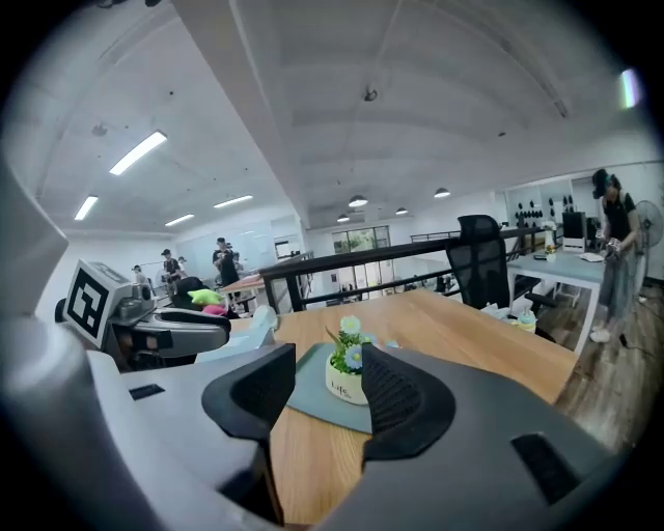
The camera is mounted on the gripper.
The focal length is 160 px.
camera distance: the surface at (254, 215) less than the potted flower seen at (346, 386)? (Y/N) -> N
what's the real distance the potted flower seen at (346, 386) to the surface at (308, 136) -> 4.08 m
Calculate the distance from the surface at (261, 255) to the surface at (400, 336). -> 5.40 m
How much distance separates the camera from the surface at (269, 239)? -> 5.22 m
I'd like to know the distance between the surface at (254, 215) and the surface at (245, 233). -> 0.73 m
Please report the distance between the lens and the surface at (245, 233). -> 5.08 m
